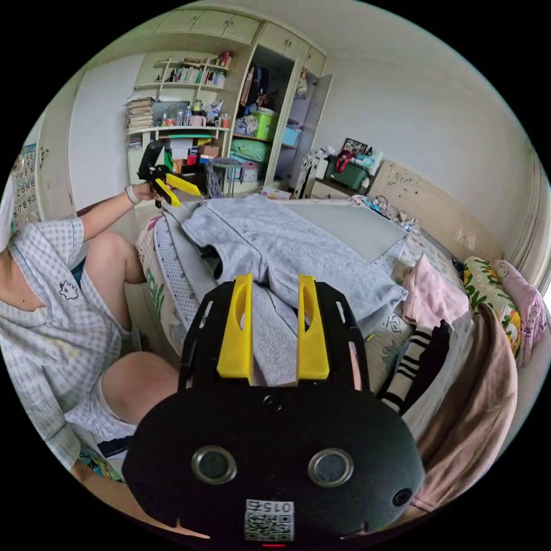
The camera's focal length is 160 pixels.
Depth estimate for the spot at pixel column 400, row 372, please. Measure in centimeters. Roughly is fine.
Somewhere near 23 cm.

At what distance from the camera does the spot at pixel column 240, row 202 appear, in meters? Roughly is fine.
I'd say 0.64 m.

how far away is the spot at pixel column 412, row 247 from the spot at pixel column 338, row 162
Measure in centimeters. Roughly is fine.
It's about 168 cm.

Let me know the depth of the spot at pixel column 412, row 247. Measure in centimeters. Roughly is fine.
105 cm or so.

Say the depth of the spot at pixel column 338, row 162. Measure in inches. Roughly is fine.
I'd estimate 75 in.

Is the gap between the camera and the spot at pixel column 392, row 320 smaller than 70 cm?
Yes

